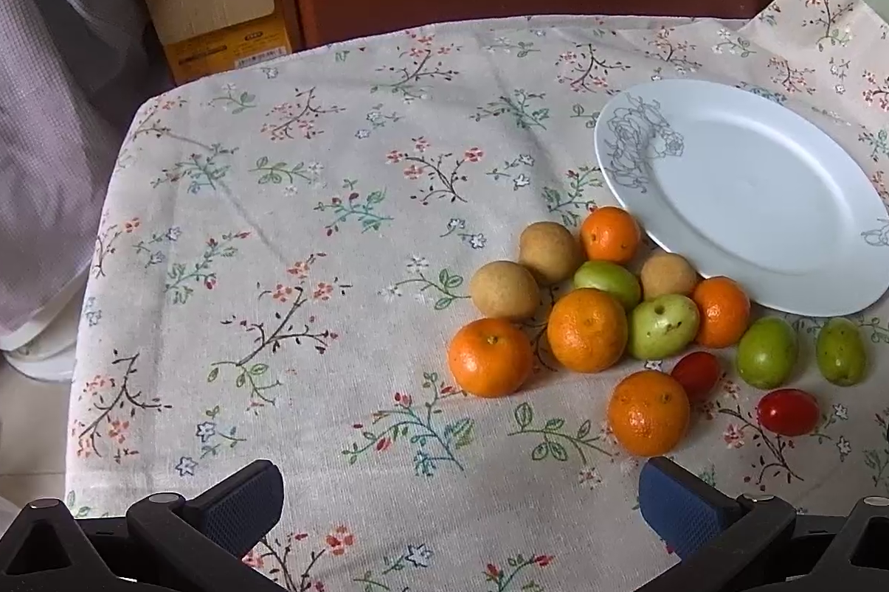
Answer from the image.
**To grab the orange at [586, 323] from the side while staying clear of the green fruit at [766, 352], approach from its right or left side, camera's view?**
Left.

**If this photo were mirrored left-to-right, would the green fruit at [766, 352] then appear to the left of the orange at [586, 323]?**
Yes.

**After a vertical flip (top swapped with bottom), which half of the image would the white plate at [730, 180] be in, left or right?**
Right.

